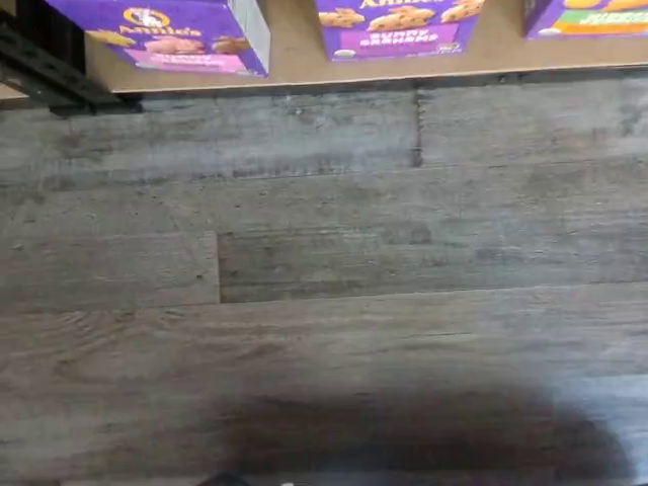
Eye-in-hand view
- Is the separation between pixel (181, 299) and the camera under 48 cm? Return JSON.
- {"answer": false}
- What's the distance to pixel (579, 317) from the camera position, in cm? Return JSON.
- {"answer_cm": 67.8}
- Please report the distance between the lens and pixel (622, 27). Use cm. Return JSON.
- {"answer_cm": 58.8}
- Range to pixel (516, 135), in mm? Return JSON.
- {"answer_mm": 689}
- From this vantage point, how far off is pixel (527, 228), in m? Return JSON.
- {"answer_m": 0.684}
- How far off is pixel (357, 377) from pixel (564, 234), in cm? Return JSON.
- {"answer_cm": 28.0}
